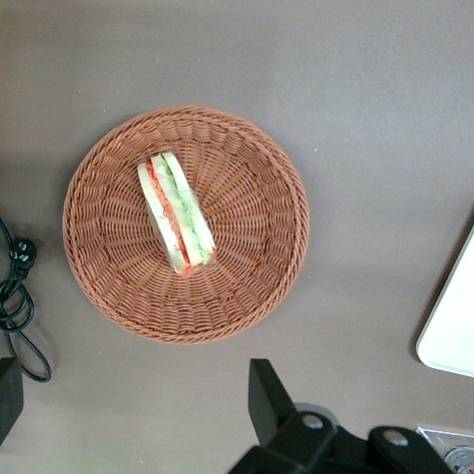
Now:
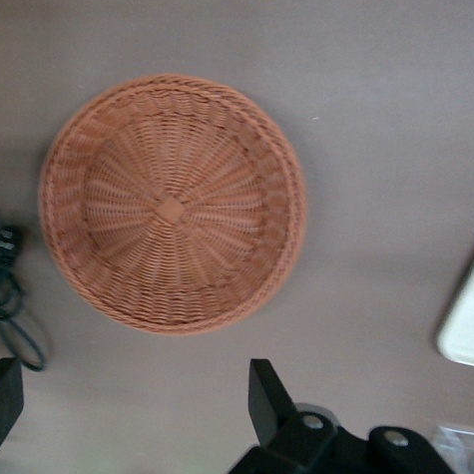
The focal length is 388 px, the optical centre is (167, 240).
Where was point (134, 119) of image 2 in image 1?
[155, 143]
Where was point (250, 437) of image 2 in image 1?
[249, 438]
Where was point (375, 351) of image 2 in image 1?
[361, 359]
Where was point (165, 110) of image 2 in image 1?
[184, 136]
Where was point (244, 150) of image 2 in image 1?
[254, 175]
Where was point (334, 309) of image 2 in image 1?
[326, 320]
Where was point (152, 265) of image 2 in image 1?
[163, 279]
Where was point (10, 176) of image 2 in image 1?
[29, 190]
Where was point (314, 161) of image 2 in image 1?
[313, 187]
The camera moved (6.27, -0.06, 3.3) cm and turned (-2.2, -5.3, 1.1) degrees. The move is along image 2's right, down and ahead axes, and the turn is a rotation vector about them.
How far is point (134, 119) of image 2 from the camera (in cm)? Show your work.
Same point in image 1: (155, 143)
Lens distortion: small
With the camera's turn undone = (155, 143) rotated by (2.2, 5.3, -1.1) degrees = (189, 127)
Shift in x = 189 - 134 = 55 px
Pixels from centre = 189 - 167 = 22 px
Depth = (focal length * move right - pixels from centre * move ahead) / shift = (388 * 6.27 - 22 * 3.3) / 55 = (2432.76 - 72.6) / 55 = 2360.16 / 55 = 42.9 cm
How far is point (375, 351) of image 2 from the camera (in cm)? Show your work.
Same point in image 1: (361, 359)
Lens distortion: small
With the camera's turn undone = (361, 359) rotated by (2.2, 5.3, -1.1) degrees = (408, 344)
Shift in x = 408 - 375 = 33 px
Pixels from centre = 408 - 167 = 241 px
Depth = (focal length * move right - pixels from centre * move ahead) / shift = (388 * 6.27 - 241 * 3.3) / 33 = (2432.76 - 795.3) / 33 = 1637.46 / 33 = 49.6 cm
